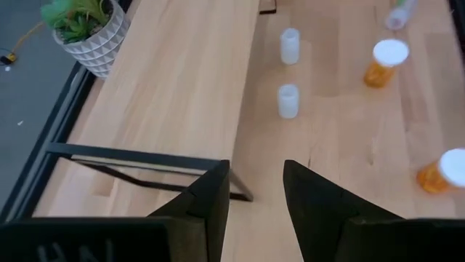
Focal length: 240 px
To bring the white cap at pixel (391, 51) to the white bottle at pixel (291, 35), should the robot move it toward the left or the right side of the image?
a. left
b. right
a

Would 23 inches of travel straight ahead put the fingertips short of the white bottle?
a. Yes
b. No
b

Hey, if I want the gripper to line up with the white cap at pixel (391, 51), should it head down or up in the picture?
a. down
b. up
b

